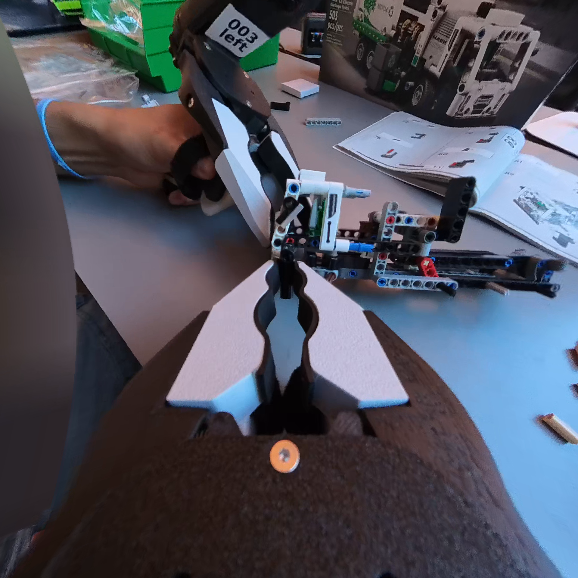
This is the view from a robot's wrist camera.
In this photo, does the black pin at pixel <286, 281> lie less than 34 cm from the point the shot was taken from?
Yes.

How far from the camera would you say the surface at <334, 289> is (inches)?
4.2 in.

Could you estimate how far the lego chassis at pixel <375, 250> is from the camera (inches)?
6.0 in.

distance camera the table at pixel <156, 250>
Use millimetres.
221 mm.

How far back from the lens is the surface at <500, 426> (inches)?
6.0 in.

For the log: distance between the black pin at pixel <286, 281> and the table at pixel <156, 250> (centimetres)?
14.7 cm.

